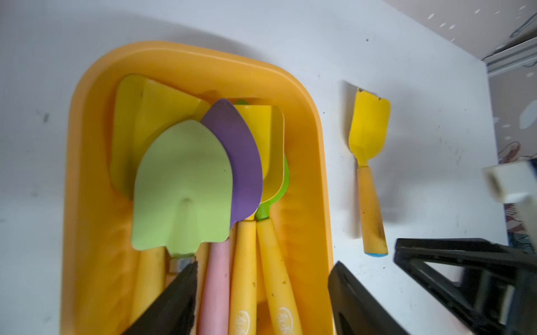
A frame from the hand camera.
Always grabbing the rightmost remaining item in view, which of the purple shovel at (222, 120) or the yellow shovel at (372, 107) gets picked second? The purple shovel.
Scanning the photo from left to right, which object comes up first: the yellow shovel at (372, 107) or the purple shovel at (222, 120)? The purple shovel.
If two balls were rolled at equal speed straight from the camera, one to the purple shovel at (222, 120) and one to the yellow shovel at (372, 107), which object would be hit first, the purple shovel at (222, 120) or the yellow shovel at (372, 107)? The purple shovel.
If the yellow shovel at (372, 107) were put where the purple shovel at (222, 120) is and the purple shovel at (222, 120) where the yellow shovel at (372, 107) is, would the purple shovel at (222, 120) be moving away from the camera? Yes.
